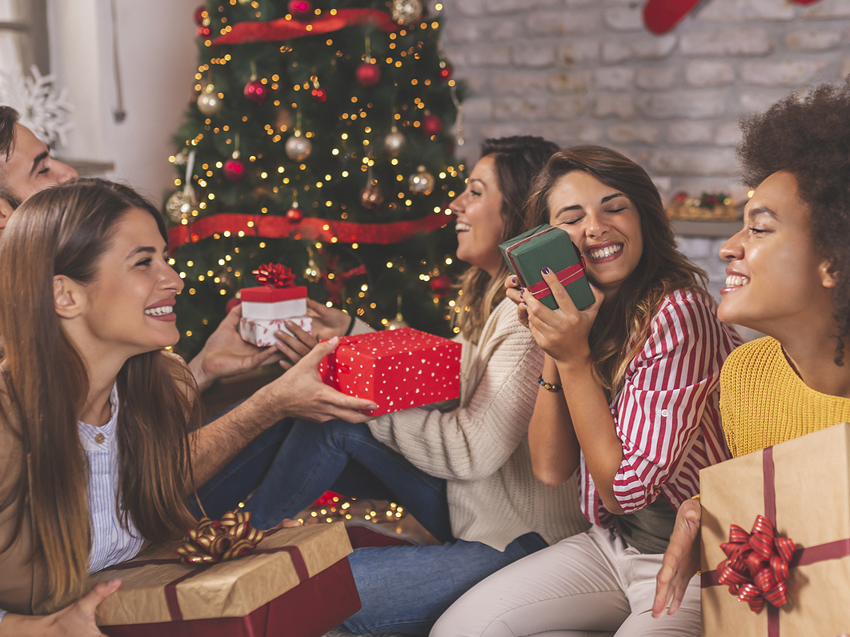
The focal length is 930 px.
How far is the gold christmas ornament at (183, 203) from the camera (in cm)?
332.0
